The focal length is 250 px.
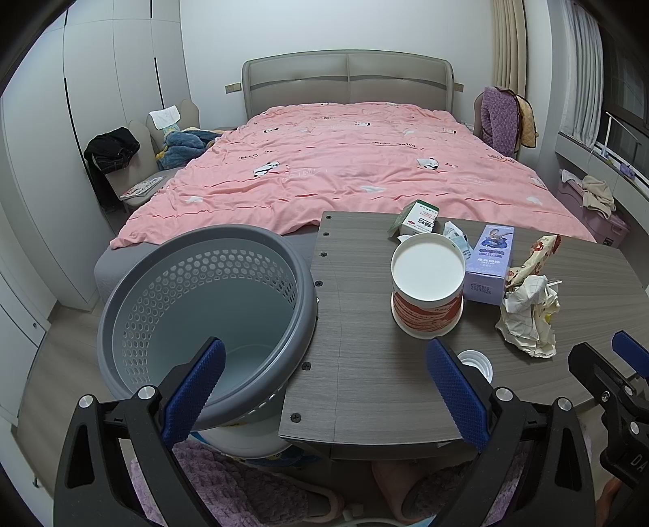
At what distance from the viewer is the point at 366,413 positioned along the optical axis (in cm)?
17.2

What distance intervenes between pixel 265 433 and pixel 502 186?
94.9 centimetres

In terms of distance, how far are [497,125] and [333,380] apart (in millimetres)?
1741

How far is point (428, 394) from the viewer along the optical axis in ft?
0.58

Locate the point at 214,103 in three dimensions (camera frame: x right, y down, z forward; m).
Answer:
(-1.149, -1.788, 1.924)

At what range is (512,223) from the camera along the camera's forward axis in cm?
49.5

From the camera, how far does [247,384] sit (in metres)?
0.17

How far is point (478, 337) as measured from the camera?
20.9 centimetres

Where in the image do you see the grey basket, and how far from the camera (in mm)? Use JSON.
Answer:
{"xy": [203, 308], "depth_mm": 376}

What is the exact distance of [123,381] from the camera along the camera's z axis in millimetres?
171

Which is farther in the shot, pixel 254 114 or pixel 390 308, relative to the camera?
pixel 254 114

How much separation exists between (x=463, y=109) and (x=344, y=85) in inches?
47.12

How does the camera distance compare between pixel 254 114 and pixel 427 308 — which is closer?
pixel 427 308

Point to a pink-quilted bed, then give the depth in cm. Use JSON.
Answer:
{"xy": [344, 162], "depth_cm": 76.6}

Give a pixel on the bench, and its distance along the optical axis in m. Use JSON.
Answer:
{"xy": [364, 389], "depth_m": 0.187}

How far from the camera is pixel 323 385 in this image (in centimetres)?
19.1

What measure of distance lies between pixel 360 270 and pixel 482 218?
44.0 cm

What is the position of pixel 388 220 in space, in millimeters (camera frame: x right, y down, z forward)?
(91, -82, 350)

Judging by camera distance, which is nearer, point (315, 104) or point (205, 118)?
point (315, 104)

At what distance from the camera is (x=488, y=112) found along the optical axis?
1.08 meters
